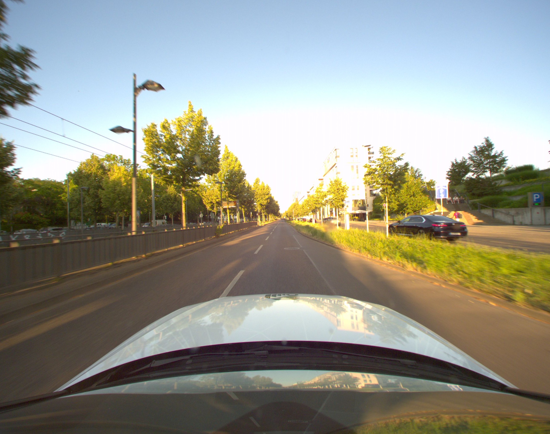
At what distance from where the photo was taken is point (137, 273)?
5.92 meters

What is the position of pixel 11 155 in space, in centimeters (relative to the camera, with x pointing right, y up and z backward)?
(-1689, 377, -1300)

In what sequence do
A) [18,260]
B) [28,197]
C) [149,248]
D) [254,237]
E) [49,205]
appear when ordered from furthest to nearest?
1. [49,205]
2. [28,197]
3. [254,237]
4. [149,248]
5. [18,260]

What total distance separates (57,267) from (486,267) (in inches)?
382

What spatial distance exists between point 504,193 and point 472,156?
8270 millimetres

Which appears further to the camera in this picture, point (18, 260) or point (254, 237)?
point (254, 237)

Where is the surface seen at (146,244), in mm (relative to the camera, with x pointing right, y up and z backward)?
(-4866, -1025, -7578)

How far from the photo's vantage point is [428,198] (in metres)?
31.9

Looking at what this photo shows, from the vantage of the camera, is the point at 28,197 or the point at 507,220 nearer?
the point at 507,220

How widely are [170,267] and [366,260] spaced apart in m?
6.54

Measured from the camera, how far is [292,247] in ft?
34.8

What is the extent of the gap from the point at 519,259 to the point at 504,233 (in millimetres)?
11560

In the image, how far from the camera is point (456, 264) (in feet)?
16.7

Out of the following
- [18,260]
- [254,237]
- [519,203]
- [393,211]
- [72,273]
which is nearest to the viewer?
[18,260]

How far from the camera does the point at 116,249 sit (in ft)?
20.2

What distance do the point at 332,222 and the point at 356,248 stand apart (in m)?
25.3

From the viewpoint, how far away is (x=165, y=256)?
796cm

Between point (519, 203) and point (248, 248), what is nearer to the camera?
point (248, 248)

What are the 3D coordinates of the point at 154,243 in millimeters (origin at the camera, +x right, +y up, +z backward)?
(-4866, -1075, -8038)

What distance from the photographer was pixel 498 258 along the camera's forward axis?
521 centimetres

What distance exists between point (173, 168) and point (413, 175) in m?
39.5

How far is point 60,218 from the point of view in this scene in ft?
144

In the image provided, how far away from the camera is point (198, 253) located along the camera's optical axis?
9434 millimetres
